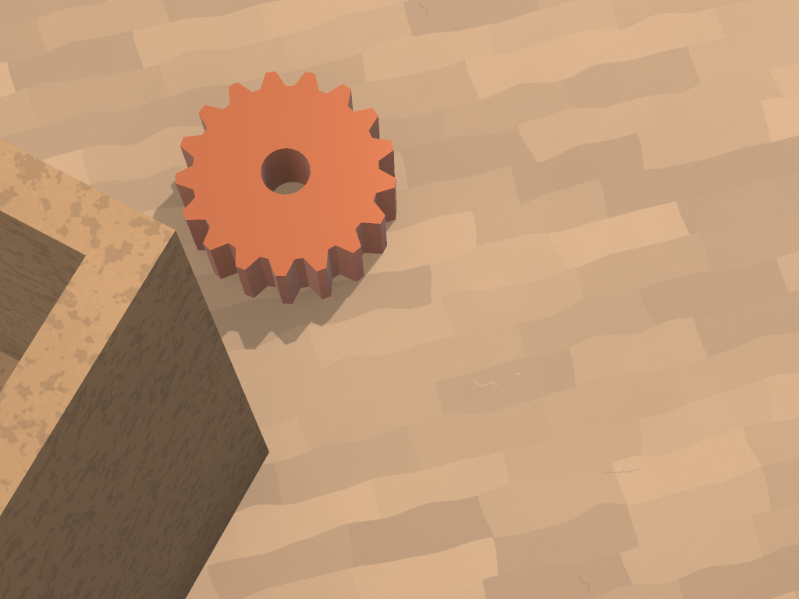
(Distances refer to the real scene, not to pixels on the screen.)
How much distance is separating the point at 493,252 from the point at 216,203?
7.6 centimetres

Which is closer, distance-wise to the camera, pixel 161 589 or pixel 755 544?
pixel 161 589

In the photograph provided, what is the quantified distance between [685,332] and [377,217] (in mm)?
87

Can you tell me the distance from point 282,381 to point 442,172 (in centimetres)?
7.2

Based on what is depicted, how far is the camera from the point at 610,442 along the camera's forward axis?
0.419 m

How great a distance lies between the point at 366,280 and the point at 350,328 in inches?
0.55

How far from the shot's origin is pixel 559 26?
455 mm

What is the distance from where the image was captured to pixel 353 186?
41.6 centimetres

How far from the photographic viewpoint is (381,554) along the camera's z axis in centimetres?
41.1

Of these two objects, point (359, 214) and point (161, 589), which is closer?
point (161, 589)

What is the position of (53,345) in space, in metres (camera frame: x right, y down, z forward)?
(-0.054, 0.007, 0.252)

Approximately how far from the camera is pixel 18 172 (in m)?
0.260

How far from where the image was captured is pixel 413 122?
1.465ft

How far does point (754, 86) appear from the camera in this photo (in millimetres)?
449

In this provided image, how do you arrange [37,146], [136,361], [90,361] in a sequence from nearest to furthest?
[90,361] → [136,361] → [37,146]

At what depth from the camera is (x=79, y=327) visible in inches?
9.95

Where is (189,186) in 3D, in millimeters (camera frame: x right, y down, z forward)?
(-54, -29, 416)
